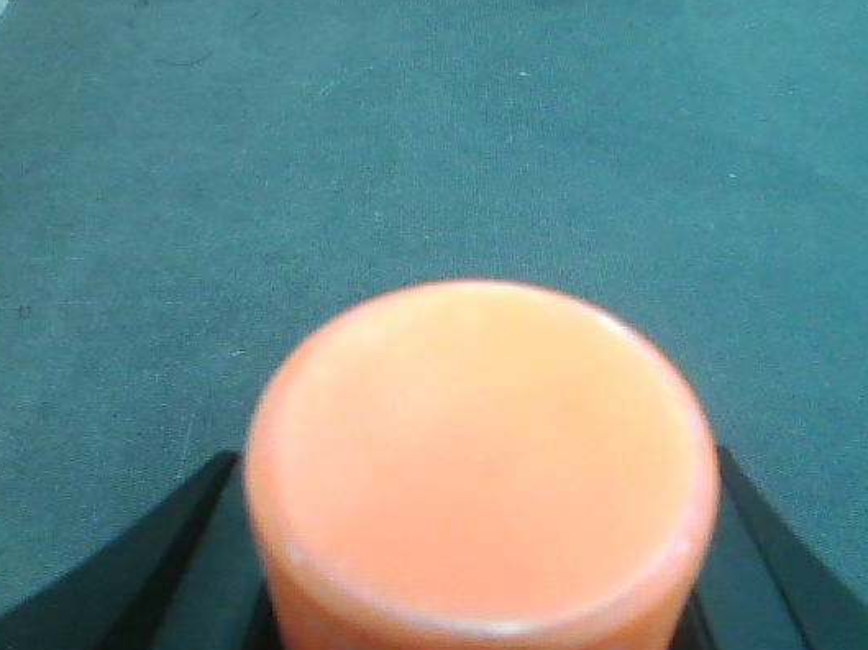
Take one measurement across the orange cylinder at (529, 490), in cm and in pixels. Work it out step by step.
Physical size ≈ 4.3 cm
Edge pixels: (246, 490), (716, 490)
Size in the image = 716 − 246 = 470 px
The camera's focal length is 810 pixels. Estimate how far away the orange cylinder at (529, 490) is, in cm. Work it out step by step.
Depth = focal length × physical size ÷ size in the image = 810 × 4.3 ÷ 470 = 7.4 cm
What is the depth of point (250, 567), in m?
0.086
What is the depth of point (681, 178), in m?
0.524
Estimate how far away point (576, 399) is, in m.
0.083
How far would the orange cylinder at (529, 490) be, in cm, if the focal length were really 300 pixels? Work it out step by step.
Depth = focal length × physical size ÷ size in the image = 300 × 4.3 ÷ 470 = 2.7 cm
